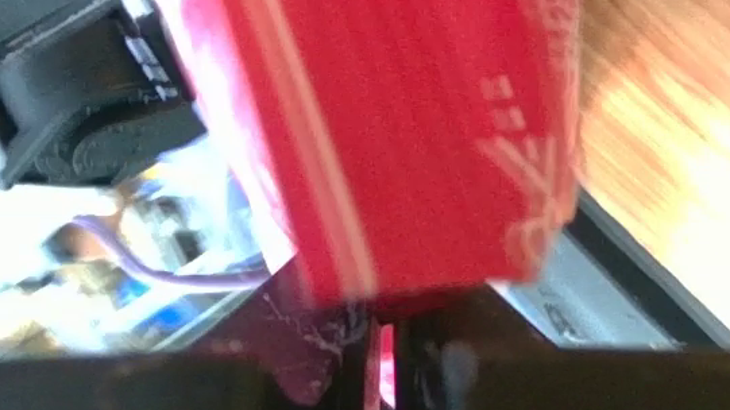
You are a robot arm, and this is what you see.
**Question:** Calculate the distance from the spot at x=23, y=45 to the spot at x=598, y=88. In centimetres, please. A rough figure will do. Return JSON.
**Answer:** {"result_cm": 14}

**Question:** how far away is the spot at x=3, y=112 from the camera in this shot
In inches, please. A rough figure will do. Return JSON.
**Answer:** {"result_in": 16}

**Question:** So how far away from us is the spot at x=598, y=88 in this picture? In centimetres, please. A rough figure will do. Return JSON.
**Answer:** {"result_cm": 18}

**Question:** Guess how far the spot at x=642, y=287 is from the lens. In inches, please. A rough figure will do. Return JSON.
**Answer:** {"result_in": 10}

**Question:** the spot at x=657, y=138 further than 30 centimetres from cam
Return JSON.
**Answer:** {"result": false}

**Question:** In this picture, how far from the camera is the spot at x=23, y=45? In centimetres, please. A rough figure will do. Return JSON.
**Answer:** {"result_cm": 22}

